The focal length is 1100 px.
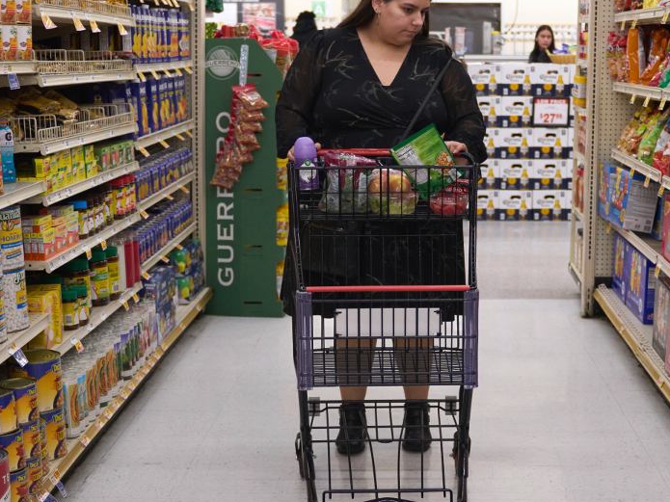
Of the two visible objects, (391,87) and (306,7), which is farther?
(306,7)

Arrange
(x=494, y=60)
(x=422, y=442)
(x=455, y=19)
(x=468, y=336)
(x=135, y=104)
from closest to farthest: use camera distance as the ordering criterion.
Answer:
(x=468, y=336)
(x=422, y=442)
(x=135, y=104)
(x=494, y=60)
(x=455, y=19)

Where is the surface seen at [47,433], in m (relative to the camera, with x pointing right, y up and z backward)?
(-0.98, -0.62, -3.82)

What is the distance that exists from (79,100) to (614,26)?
301 centimetres

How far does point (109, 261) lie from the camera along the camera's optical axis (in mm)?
4619

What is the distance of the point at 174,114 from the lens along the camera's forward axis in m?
6.01

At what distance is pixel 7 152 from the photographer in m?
3.53

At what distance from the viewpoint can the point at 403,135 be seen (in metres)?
3.86

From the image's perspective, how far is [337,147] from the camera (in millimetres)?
3862

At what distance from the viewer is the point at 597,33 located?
20.3 ft

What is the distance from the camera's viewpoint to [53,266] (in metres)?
3.80

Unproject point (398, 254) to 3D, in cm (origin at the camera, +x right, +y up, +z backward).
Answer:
(20, -1, -351)

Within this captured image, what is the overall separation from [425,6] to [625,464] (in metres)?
1.90

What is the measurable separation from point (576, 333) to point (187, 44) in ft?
9.00

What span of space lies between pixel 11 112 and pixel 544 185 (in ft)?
23.9

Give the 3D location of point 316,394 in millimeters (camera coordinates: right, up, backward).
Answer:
(-80, -641, -4946)

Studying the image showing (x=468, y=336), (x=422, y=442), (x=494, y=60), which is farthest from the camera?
(x=494, y=60)

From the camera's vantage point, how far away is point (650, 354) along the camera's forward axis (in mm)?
5085

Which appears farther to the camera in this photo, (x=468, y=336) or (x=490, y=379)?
(x=490, y=379)

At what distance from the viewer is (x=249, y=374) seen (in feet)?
17.9

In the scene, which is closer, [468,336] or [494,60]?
[468,336]

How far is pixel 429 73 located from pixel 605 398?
1.96 m

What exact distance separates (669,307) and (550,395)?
0.68m
